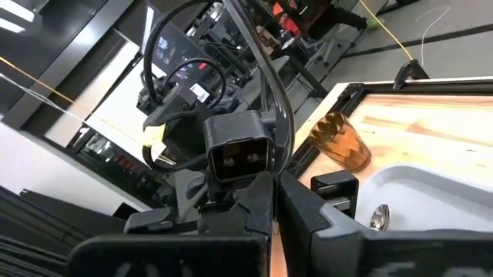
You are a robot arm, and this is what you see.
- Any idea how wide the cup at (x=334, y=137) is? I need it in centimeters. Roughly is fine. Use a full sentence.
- From the image, the width of the cup at (x=334, y=137) is estimated at 7 cm.
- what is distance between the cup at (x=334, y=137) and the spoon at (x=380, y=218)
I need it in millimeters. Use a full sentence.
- The segment joining the cup at (x=334, y=137) and the spoon at (x=380, y=218) has a length of 166 mm.
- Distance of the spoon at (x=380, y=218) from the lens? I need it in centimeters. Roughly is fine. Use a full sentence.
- The spoon at (x=380, y=218) sits 40 cm from the camera.
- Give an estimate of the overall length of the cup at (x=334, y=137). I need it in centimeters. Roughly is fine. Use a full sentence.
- Physically, the cup at (x=334, y=137) is about 13 cm in length.
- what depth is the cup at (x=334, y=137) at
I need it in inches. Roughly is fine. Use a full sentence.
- The cup at (x=334, y=137) has a depth from the camera of 19 in.
